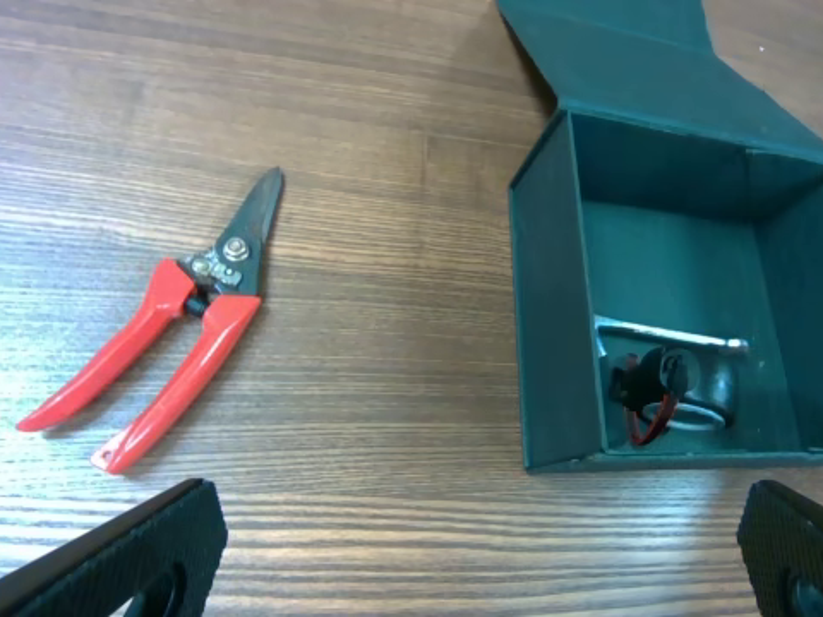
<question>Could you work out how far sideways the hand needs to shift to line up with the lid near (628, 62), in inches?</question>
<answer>3.8 in right, approximately.</answer>
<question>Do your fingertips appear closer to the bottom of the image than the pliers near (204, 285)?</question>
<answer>Yes.</answer>
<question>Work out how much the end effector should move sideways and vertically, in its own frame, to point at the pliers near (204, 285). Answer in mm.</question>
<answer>It's 137 mm left and 36 mm down.</answer>
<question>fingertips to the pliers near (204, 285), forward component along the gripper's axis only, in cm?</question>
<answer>Still 17.7 cm.</answer>
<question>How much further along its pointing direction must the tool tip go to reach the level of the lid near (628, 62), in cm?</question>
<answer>It's 34.6 cm.</answer>
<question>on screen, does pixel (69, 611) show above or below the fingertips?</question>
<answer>In the frame, pixel (69, 611) is below the fingertips.</answer>
